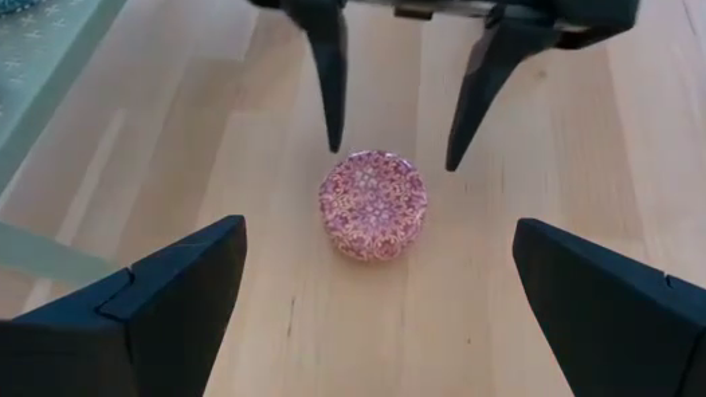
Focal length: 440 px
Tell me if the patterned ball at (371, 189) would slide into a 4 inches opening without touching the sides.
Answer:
yes
